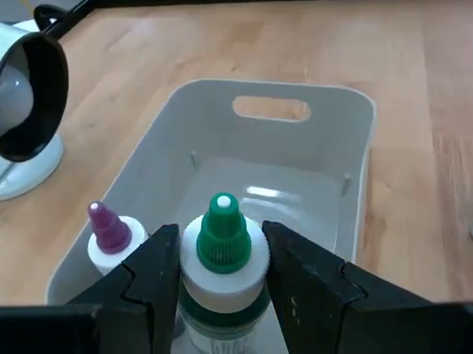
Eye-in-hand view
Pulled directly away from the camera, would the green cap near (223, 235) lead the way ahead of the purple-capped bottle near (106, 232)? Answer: no
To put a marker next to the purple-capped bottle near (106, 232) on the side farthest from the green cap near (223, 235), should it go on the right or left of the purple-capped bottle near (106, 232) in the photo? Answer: left
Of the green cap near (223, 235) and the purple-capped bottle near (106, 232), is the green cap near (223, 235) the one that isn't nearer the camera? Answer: no
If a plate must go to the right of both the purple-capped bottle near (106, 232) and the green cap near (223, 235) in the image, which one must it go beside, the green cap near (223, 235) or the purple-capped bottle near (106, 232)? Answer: the green cap
